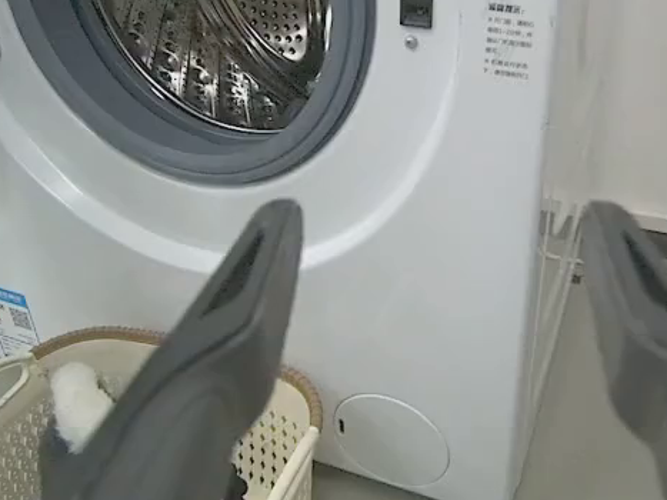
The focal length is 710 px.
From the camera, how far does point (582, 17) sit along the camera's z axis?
484 mm

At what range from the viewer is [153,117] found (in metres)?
0.658

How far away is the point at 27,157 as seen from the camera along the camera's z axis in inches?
26.77

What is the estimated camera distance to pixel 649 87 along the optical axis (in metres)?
0.894

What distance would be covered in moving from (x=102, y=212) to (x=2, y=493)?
10.29 inches

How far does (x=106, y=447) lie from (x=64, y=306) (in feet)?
2.400

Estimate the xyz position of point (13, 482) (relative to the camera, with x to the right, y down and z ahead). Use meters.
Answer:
(-0.283, 0.205, 0.687)

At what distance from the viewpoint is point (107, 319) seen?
741mm

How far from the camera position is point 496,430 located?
0.589 m

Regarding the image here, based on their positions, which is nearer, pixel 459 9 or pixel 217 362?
pixel 217 362

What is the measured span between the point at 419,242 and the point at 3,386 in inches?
16.24

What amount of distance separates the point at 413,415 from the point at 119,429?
0.563 m

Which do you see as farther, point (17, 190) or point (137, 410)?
point (17, 190)

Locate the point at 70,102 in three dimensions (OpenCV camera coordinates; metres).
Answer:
(-0.229, -0.132, 0.638)

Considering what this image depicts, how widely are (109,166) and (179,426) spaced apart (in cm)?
61.2

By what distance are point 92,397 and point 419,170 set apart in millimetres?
362

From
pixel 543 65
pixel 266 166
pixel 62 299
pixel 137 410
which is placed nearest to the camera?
pixel 137 410

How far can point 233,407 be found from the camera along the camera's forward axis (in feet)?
0.293

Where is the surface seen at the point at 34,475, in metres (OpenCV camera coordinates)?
(-0.274, 0.206, 0.711)

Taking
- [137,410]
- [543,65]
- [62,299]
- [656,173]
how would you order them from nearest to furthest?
[137,410] < [543,65] < [62,299] < [656,173]

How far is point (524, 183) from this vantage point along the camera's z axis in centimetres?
45.7

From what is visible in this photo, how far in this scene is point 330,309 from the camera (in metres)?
0.597

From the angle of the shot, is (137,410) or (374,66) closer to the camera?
(137,410)
